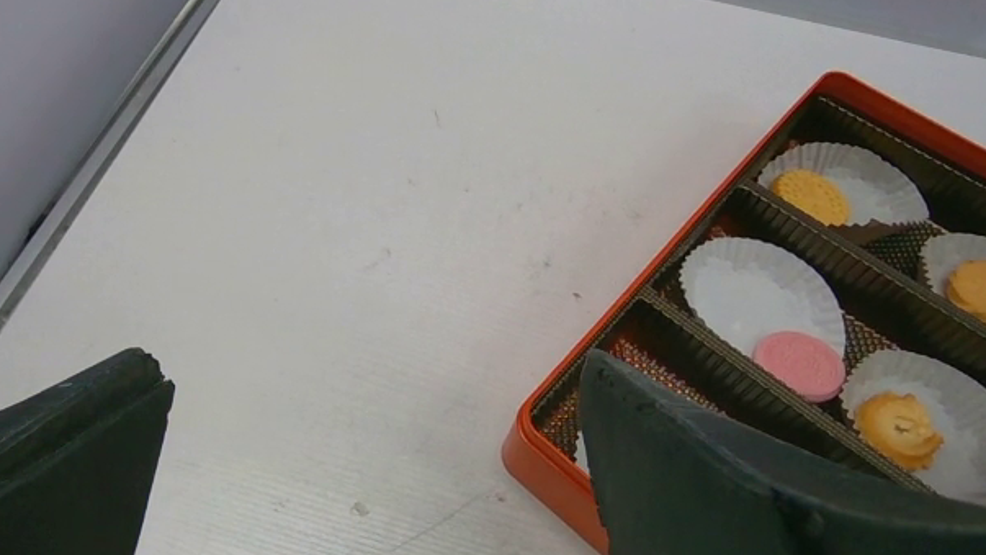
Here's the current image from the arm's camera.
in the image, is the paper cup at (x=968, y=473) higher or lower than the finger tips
Lower.
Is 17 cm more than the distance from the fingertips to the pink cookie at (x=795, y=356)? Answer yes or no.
No.
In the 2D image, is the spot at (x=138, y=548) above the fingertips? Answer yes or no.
No.
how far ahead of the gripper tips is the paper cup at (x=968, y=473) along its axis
7.1 cm.
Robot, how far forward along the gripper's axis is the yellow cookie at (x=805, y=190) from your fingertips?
24.4 cm.
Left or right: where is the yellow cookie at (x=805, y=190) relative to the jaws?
Right.
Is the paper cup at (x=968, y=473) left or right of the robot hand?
Right.
